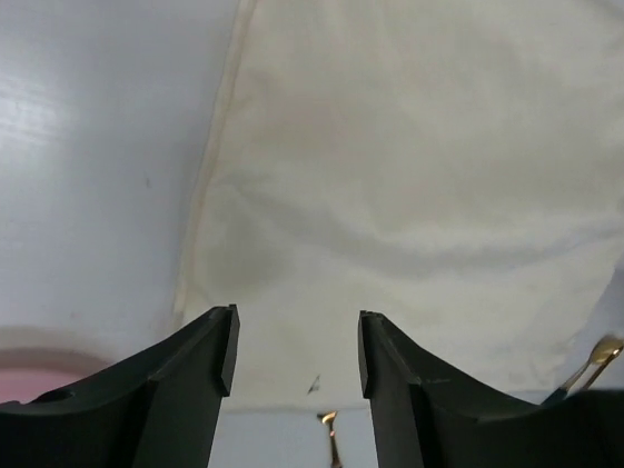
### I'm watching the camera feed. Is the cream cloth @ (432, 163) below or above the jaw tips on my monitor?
The cream cloth @ (432, 163) appears above the jaw tips in the camera image.

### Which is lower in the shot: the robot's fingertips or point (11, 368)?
In the shot, point (11, 368) appears lower than the robot's fingertips.

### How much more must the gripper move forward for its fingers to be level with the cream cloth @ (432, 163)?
20.4 centimetres in the pointing direction.

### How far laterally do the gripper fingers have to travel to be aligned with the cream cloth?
9.9 centimetres to the right or so.

